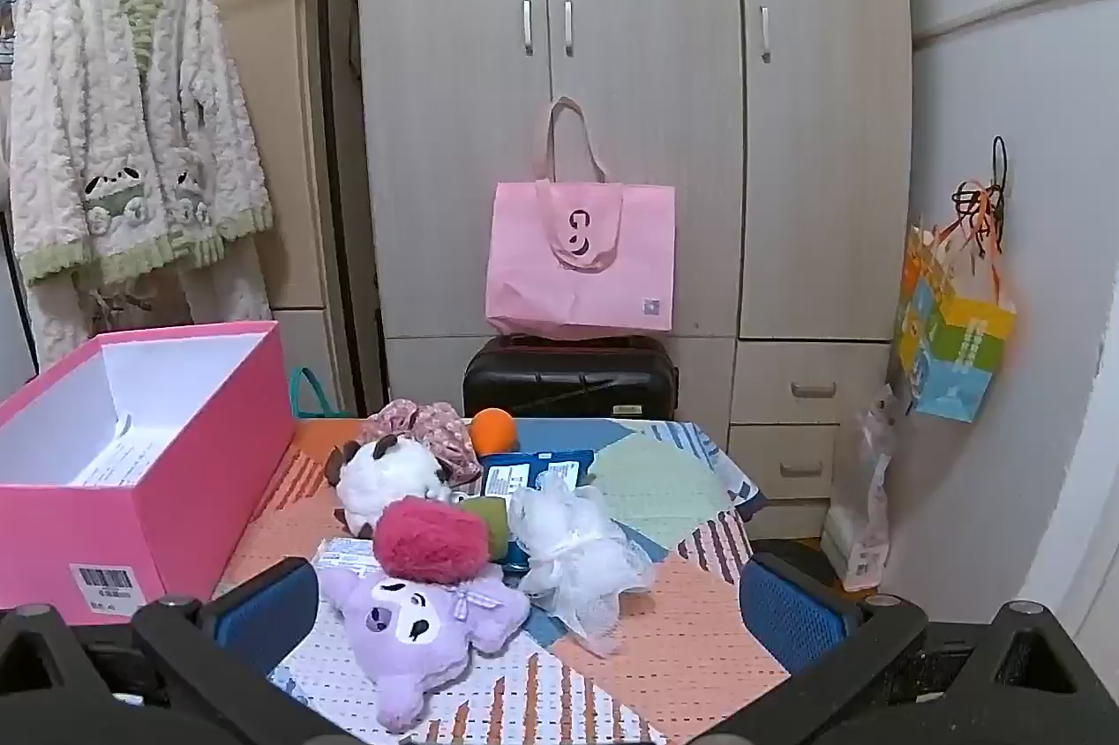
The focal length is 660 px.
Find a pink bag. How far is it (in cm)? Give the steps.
Location: (582, 255)
Edge pixels: (492, 214), (674, 224)
Size in the image = √((674 − 492)² + (224 − 214)²) = 182 px
True size ≈ 31.2 cm
Distance = focal length × true size ÷ size in the image = 660 × 31.2 ÷ 182 = 113.1 cm
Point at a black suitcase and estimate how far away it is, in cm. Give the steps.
Location: (519, 374)
Edge pixels: (465, 374), (677, 378)
Size in the image = √((677 − 465)² + (378 − 374)²) = 212 px
True size ≈ 35.2 cm
Distance = focal length × true size ÷ size in the image = 660 × 35.2 ÷ 212 = 109.6 cm
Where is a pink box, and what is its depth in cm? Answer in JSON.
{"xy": [107, 489], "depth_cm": 29.6}
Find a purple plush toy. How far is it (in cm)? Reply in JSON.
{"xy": [411, 633], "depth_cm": 31.7}
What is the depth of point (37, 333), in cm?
89.9
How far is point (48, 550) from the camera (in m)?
0.311
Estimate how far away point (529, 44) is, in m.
1.032
